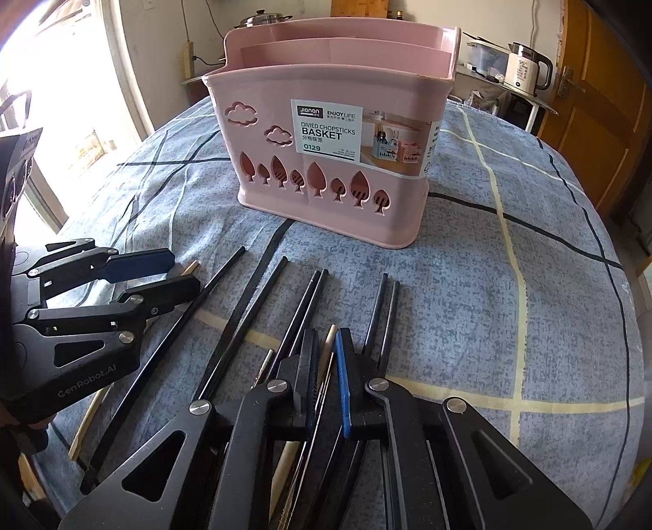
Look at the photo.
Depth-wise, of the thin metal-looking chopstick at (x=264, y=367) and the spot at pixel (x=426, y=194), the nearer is the thin metal-looking chopstick at (x=264, y=367).
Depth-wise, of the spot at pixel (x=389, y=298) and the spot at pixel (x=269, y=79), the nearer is the spot at pixel (x=269, y=79).
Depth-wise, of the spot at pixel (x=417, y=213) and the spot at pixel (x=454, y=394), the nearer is the spot at pixel (x=454, y=394).
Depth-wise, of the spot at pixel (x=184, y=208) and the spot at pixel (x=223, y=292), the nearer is the spot at pixel (x=223, y=292).
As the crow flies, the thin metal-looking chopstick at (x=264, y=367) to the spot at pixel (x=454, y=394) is 9.8 centimetres.
